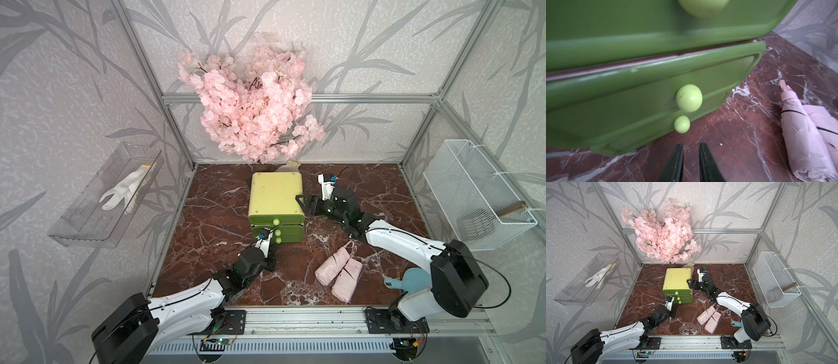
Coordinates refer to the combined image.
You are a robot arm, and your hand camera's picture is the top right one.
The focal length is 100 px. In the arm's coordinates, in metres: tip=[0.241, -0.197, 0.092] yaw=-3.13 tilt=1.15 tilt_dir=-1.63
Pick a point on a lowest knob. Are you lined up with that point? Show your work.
Lowest knob: at (681, 124)
Going straight down, the gripper lands at: (683, 160)
Gap right in the picture: about -0.009 m
Gap up in the picture: about 0.034 m
Picture right, in the arm's axes = (cos(yaw), sin(yaw)) = (cos(-3.13), sin(-3.13)) = (-1.000, -0.012)
Picture up, in the arm's axes = (-sin(yaw), cos(yaw)) = (0.012, -1.000)
Move = gap right * picture right + gap up * picture up = -0.009 * (-1.000, -0.012) + 0.034 * (0.012, -1.000) = (0.009, -0.034) m
Goal = tip + move = (0.241, -0.197) + (0.009, -0.034) = (0.250, -0.231) m
Length of the move = sqrt(0.009^2 + (-0.034)^2) = 0.035 m
Lined up (within 0.02 m)? 0.035 >= 0.02, so no
